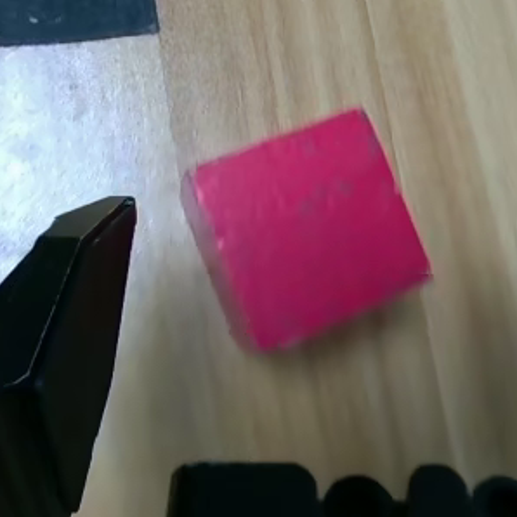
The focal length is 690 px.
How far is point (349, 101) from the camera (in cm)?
18.4
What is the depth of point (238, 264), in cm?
13.3
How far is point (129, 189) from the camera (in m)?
0.171
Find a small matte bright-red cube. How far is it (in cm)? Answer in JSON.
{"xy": [307, 226], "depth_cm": 13.5}
